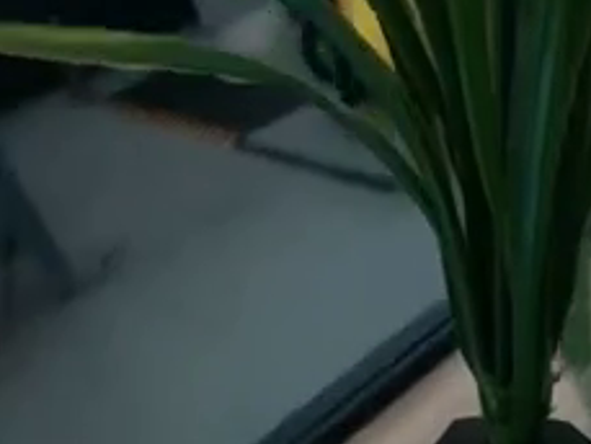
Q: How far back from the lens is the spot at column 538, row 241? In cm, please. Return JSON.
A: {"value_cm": 9.0}
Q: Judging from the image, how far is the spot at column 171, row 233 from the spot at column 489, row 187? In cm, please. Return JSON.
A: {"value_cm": 288.2}
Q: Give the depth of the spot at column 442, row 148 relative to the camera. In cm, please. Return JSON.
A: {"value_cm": 9.3}
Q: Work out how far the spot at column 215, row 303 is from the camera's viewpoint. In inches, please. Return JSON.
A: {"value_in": 96.4}
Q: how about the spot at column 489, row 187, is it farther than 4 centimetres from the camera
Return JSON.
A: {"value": true}
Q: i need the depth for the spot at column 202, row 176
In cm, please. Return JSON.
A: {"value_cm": 330.1}
